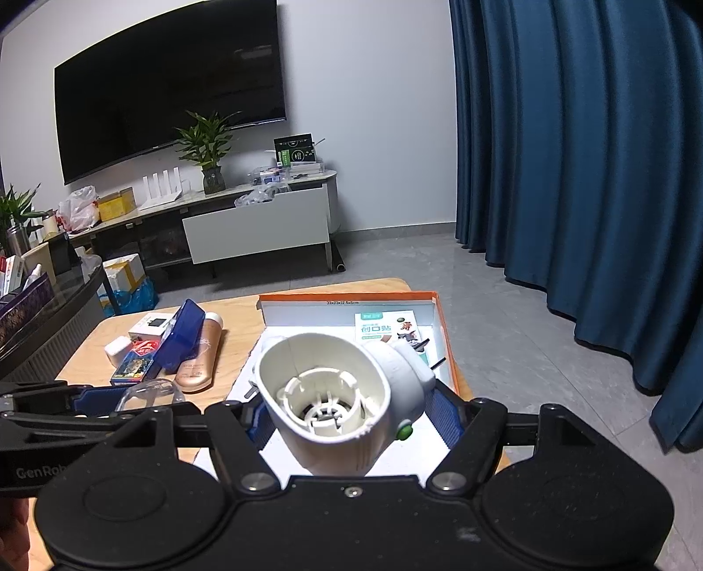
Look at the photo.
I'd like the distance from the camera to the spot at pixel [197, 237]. 4.0 feet
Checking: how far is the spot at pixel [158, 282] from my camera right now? 5.0 feet
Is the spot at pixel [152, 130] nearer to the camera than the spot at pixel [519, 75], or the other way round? the spot at pixel [519, 75]
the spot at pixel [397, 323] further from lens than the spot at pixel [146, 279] no
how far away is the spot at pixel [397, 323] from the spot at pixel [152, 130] 5.6 feet
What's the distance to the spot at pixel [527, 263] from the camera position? 4.0 feet
